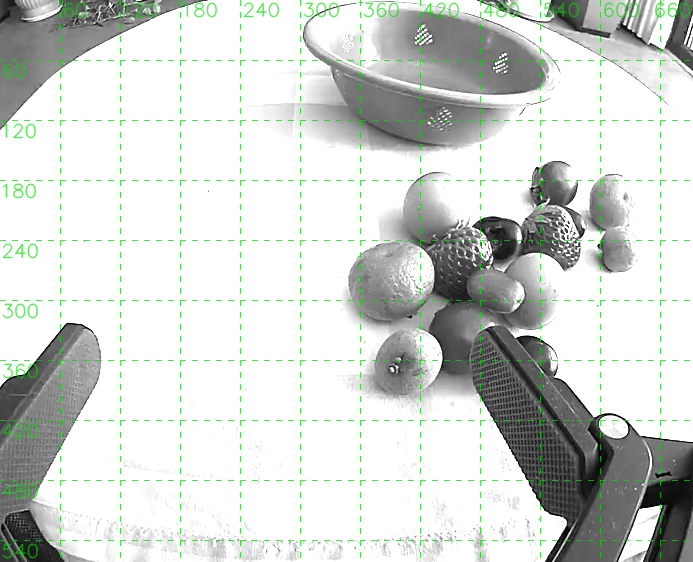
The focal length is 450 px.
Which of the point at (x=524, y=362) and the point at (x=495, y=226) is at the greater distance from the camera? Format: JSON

{"value": "point at (x=495, y=226)"}

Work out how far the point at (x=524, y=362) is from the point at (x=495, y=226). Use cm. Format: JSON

{"value_cm": 16.3}

